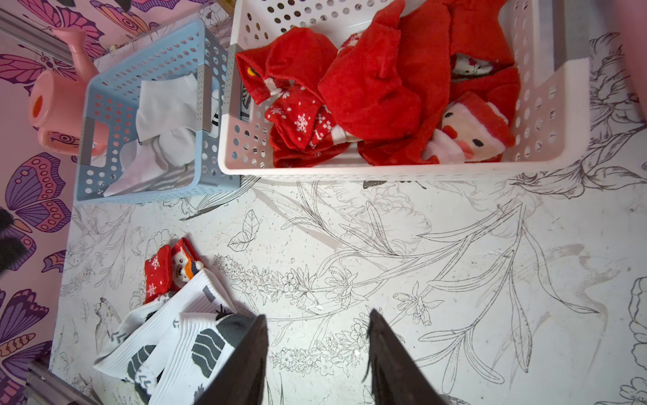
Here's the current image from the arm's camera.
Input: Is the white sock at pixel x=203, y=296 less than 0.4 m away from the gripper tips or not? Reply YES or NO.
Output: YES
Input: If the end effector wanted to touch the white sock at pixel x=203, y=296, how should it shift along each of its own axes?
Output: 0.166 m left, 0.175 m down and 0.170 m forward
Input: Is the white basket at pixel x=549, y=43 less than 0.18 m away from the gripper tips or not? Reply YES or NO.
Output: NO
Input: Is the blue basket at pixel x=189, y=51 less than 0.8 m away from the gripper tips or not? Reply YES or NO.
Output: YES
